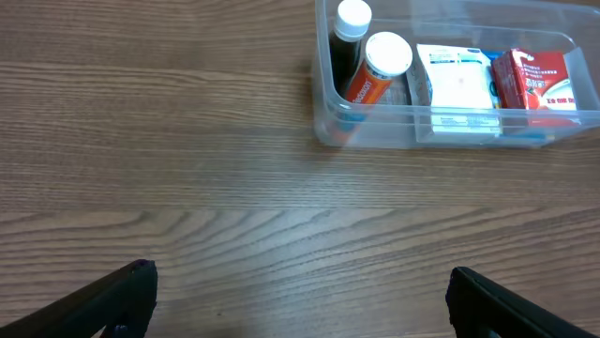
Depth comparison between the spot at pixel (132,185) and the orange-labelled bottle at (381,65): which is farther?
The spot at pixel (132,185)
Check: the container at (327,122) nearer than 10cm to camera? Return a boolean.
False
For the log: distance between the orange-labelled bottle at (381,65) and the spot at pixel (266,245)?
Approx. 18.9cm
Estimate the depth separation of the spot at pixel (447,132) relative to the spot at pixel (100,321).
Approx. 24.3cm
